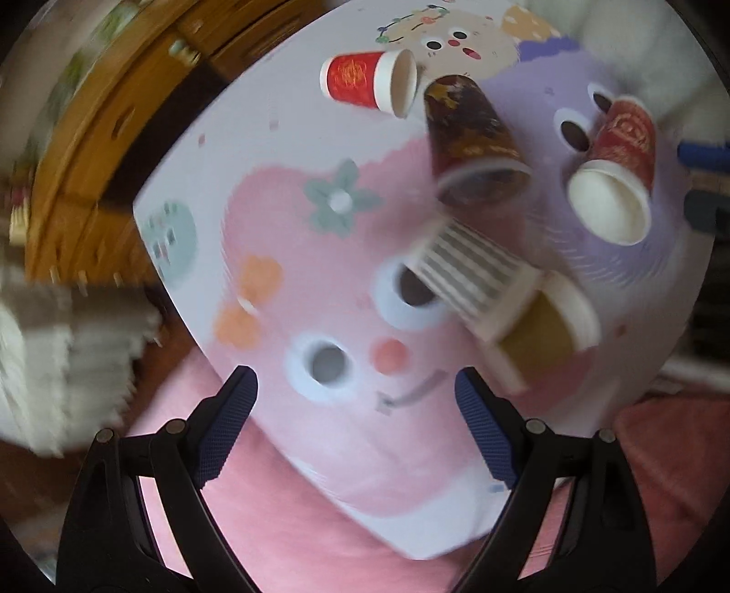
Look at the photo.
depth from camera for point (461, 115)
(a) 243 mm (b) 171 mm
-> b
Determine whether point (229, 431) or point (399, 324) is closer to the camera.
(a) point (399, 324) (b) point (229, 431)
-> b
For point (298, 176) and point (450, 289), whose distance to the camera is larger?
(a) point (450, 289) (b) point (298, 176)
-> b
